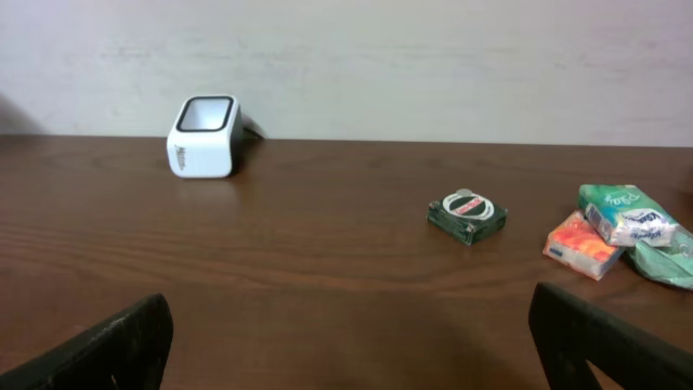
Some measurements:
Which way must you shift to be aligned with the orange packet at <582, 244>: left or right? right
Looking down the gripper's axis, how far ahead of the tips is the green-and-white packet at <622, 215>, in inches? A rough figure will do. 9 inches
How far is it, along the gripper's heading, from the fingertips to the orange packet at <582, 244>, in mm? 214 millimetres
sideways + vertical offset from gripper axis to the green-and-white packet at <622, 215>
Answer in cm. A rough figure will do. right 26 centimetres / down 8 centimetres
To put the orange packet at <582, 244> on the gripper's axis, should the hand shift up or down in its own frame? down
